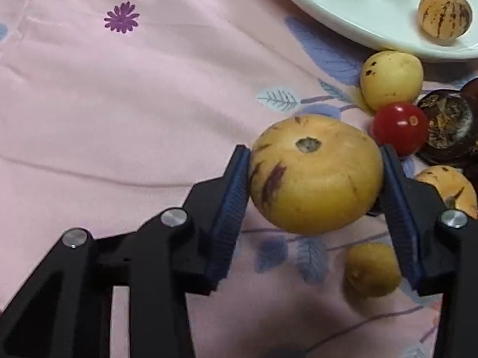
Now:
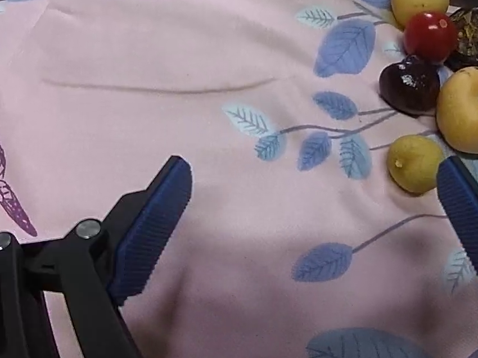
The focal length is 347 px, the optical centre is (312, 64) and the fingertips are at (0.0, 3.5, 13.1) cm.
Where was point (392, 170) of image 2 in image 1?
[349, 277]
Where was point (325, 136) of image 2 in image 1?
[282, 239]
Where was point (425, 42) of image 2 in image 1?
[393, 141]
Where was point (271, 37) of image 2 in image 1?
[227, 124]
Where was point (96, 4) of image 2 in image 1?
[46, 67]
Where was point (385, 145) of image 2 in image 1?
[342, 246]
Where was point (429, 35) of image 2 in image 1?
[398, 131]
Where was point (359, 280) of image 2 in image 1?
out of view
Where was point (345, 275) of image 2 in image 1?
out of view
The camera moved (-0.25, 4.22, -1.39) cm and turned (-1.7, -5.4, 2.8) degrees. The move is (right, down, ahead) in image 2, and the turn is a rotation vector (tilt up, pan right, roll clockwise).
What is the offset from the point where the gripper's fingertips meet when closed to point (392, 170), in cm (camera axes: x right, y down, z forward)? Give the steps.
In image 1: (349, 277)
Lens distortion: too large to triangulate
Depth ≈ 14.8 cm
Right of the camera ≈ 3.6 cm
Down from the camera ≈ 4.8 cm
From the fingertips = (right, down, depth) - fingertips = (3.6, 4.8, 14.8) - (0.0, 3.5, 13.1) = (3.6, 1.3, 1.7) cm
Between the fingers? maybe
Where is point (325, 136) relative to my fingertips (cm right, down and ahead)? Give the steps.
In image 1: (282, 239)
Lens distortion: too large to triangulate
Depth ≈ 16.1 cm
Right of the camera = (x - centre x) × depth / focal length = (325 - 312) × 16.1 / 347 = 0.6 cm
Down from the camera = (y - centre y) × depth / focal length = (136 - 64) × 16.1 / 347 = 3.3 cm
From the fingertips = (right, down, depth) - fingertips = (0.6, 3.3, 16.1) - (0.0, 3.5, 13.1) = (0.6, -0.2, 3.0) cm
Between the fingers? no
